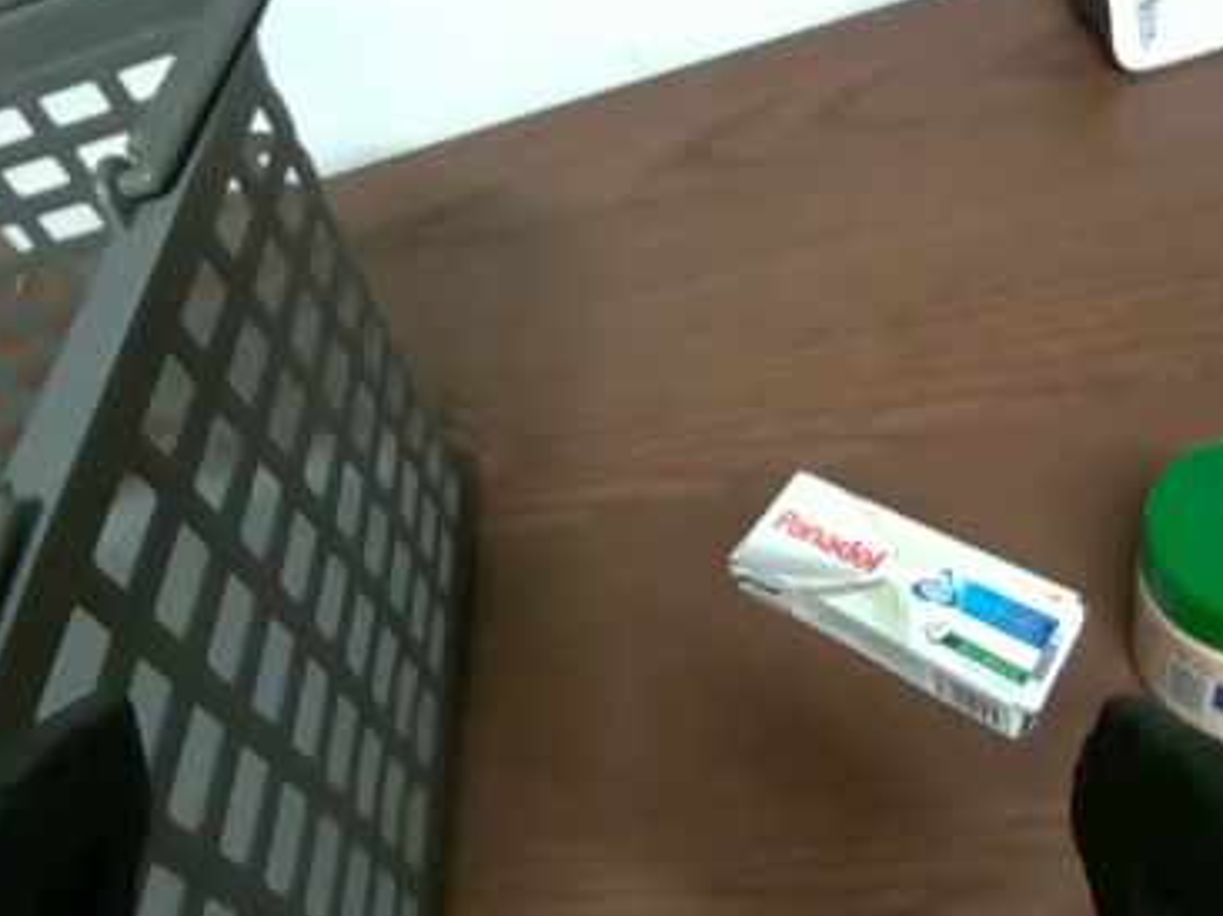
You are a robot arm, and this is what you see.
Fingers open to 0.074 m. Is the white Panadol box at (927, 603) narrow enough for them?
yes

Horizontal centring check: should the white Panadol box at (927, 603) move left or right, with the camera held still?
left

